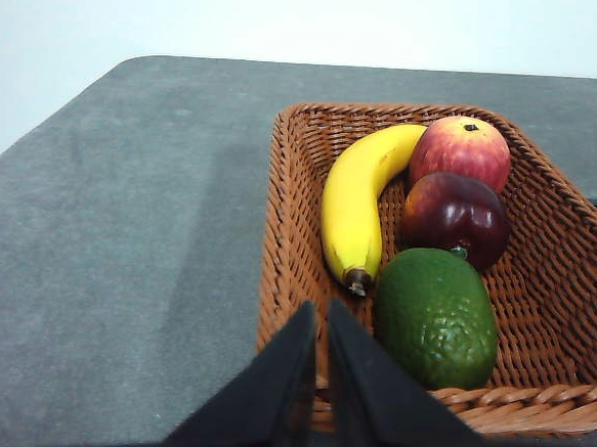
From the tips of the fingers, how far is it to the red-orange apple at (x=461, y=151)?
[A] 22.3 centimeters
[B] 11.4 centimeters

[A]

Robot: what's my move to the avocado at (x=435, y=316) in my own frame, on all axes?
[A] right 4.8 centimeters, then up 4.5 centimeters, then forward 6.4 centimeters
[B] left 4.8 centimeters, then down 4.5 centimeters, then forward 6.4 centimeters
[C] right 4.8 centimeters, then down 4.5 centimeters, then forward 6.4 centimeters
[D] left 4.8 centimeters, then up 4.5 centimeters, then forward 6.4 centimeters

[C]

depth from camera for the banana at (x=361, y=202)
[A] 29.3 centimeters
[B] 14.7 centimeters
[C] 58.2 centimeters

[A]

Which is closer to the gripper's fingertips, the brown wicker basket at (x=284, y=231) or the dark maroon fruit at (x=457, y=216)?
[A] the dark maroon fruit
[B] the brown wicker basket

[B]

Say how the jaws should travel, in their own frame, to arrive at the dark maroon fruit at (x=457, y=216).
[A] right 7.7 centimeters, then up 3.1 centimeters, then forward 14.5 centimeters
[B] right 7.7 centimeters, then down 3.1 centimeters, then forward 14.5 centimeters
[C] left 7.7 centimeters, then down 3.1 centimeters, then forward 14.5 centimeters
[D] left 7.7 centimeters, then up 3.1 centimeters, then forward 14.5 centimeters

[B]

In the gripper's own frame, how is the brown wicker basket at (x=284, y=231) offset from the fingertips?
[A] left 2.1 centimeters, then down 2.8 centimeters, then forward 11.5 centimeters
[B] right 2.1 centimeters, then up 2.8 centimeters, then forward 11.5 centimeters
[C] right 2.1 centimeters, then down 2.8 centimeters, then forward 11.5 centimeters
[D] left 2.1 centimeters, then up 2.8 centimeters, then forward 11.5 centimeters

[A]

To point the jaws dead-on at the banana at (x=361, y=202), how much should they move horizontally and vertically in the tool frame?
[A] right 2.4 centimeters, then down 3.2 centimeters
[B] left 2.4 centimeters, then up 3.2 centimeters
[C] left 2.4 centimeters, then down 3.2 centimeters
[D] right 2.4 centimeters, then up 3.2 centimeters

[A]

